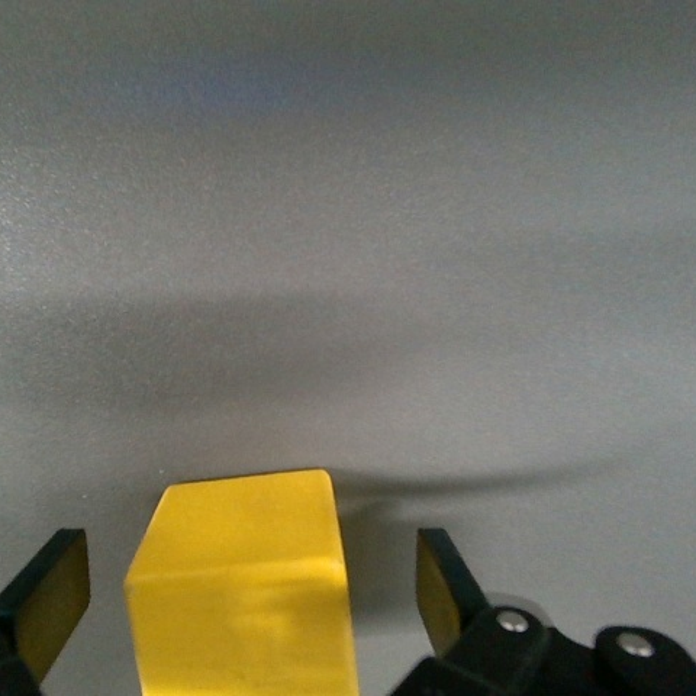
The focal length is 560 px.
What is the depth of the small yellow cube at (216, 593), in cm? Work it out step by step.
True span ≈ 4.5 cm
Endpoints: (127, 603), (346, 581)
Span in pixels = sqrt((346 - 127)^2 + (603 - 581)^2) = 220 px
Distance from the camera = focal length * true span / span in pixels = 560 * 4.5 / 220 = 11.5 cm
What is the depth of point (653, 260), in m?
0.151
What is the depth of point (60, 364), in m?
0.157
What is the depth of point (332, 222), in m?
0.149
